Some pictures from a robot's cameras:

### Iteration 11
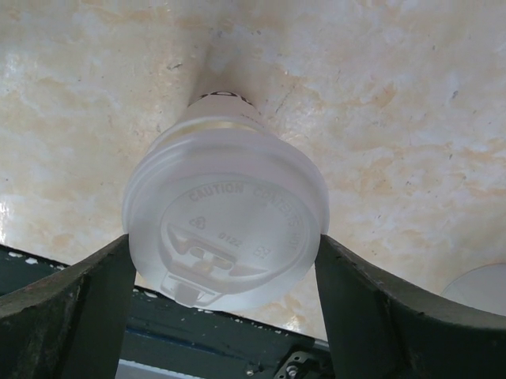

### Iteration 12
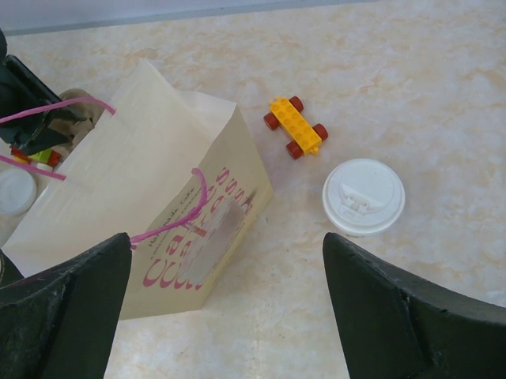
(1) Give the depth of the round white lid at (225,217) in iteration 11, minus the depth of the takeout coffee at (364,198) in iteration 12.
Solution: -25.1 centimetres.
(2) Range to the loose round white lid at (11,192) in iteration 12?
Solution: 64.1 centimetres.
